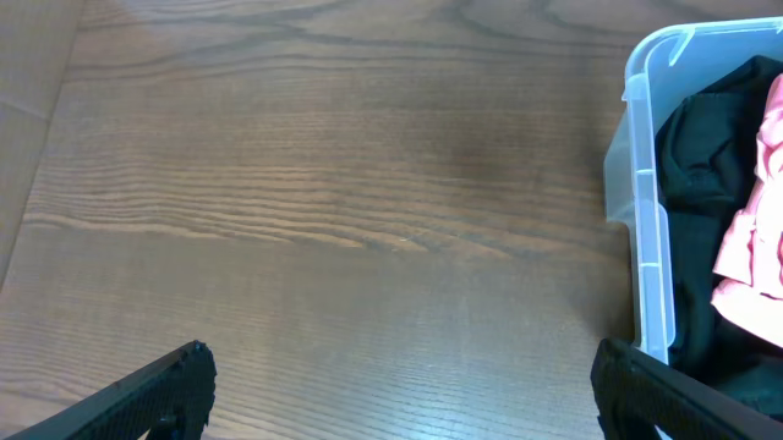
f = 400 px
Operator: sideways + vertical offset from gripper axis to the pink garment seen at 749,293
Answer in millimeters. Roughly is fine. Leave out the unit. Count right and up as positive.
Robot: [205, -66]
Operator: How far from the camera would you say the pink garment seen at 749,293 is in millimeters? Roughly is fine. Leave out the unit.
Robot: 227
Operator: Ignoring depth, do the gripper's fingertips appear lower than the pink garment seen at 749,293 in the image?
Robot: yes
